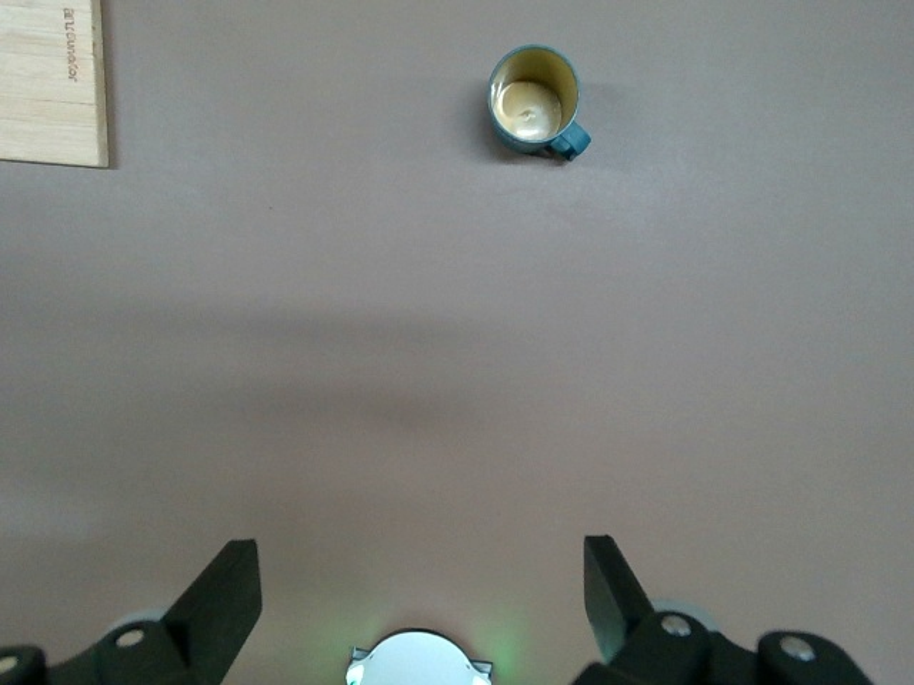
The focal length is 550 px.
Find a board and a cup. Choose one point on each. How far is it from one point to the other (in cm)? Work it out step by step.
Board: pixel (52, 64), depth ≈ 57.6 cm
Cup: pixel (534, 89), depth ≈ 56.7 cm
Offset across the image ≈ 50.6 cm
Depth offset = 57.6 - 56.7 = 0.9 cm
Total distance = √(offset across the image² + depth offset²) = √(50.6² + 0.9²) = 50.6 cm
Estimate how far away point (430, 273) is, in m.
0.613
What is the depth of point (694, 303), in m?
0.603
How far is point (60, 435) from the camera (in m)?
0.677
